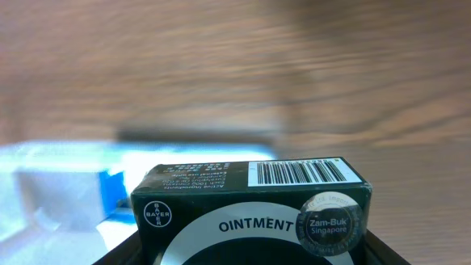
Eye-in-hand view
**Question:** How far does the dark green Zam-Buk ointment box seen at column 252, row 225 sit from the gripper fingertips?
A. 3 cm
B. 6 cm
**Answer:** A.

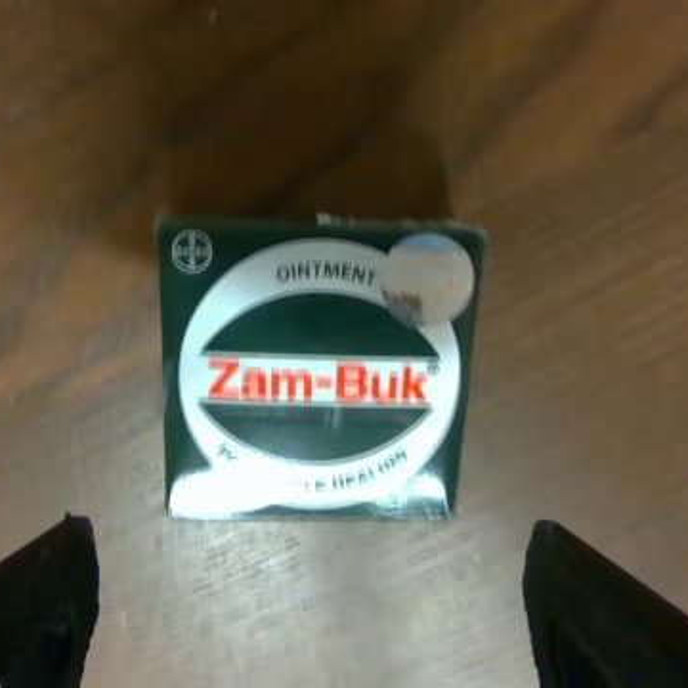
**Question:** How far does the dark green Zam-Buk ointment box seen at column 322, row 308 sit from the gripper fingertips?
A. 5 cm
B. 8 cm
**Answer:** A.

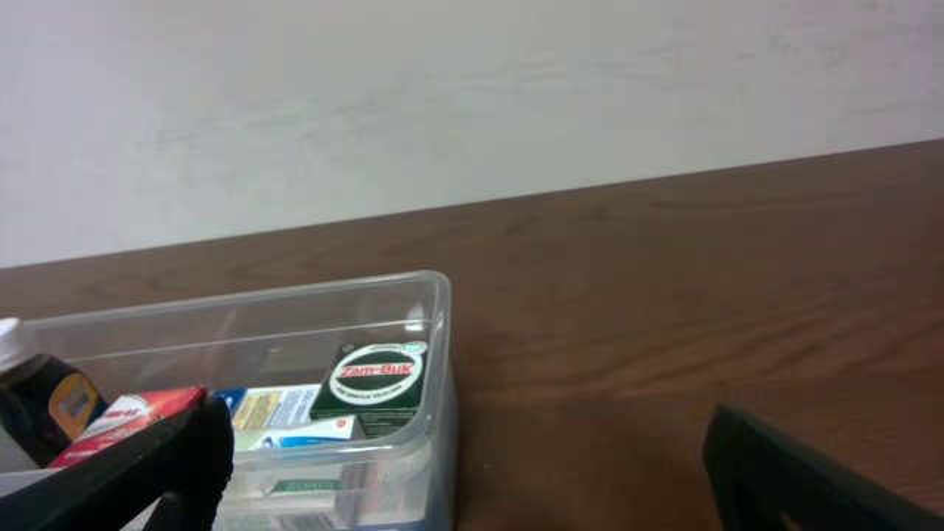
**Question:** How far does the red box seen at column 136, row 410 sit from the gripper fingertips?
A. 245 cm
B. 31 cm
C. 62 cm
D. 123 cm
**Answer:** B.

